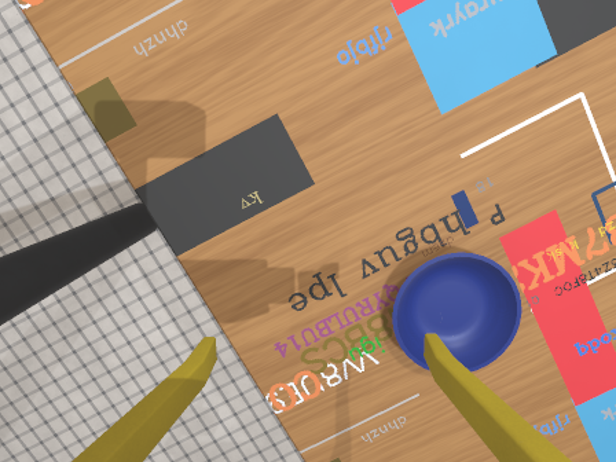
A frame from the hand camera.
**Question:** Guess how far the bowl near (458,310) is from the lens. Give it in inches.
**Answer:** 11.3

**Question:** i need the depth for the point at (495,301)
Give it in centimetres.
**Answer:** 28.2

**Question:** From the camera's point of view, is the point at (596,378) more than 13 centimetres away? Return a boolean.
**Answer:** true

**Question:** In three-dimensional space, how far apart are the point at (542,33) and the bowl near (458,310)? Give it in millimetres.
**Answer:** 191

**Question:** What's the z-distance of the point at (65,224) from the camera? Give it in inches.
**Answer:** 45.3

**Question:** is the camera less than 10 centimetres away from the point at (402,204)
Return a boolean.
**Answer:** false

